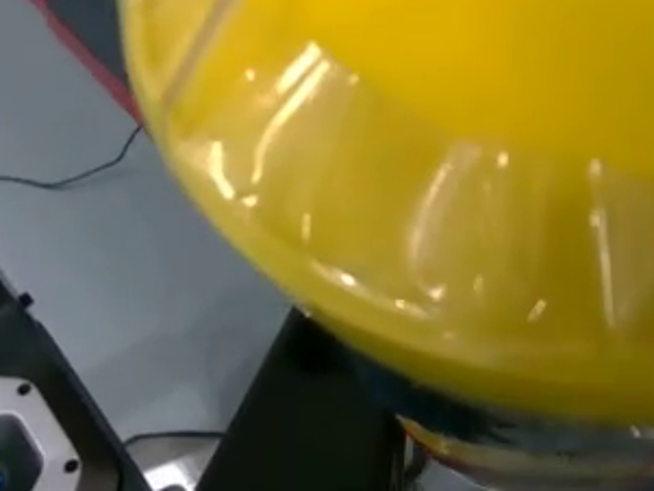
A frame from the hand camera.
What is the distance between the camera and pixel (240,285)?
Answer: The camera is 131.3 centimetres from pixel (240,285).
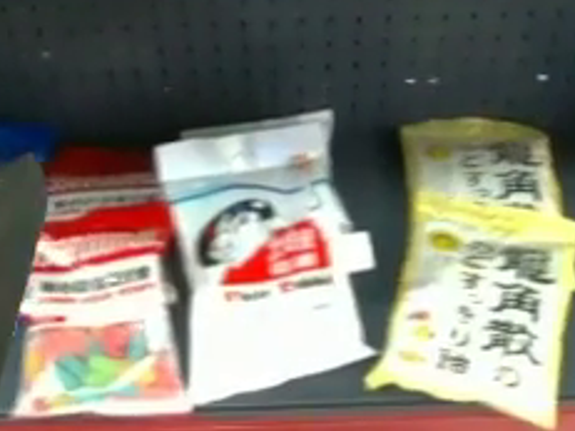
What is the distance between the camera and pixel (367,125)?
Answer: The camera is 75.7 centimetres from pixel (367,125).
